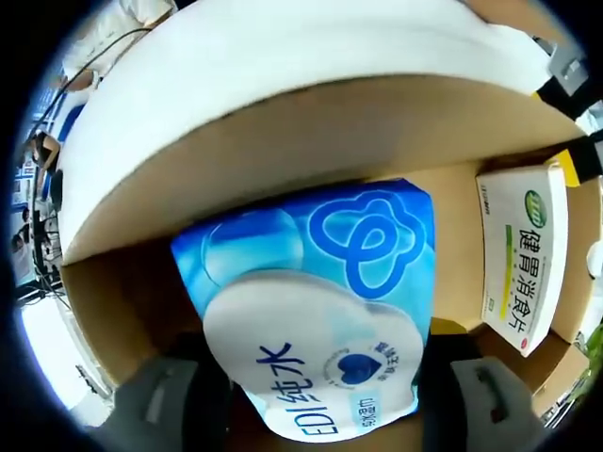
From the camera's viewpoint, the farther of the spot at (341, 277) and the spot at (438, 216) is the spot at (438, 216).
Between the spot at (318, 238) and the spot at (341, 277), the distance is 0.013 m.
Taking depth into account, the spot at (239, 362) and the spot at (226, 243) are 0.044 m apart.
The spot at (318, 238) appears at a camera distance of 0.058 m.
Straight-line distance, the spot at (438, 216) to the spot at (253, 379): 0.131 m.
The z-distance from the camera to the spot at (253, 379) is 0.058 m.
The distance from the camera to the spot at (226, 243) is 0.061 m.
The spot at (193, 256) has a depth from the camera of 0.063 m.
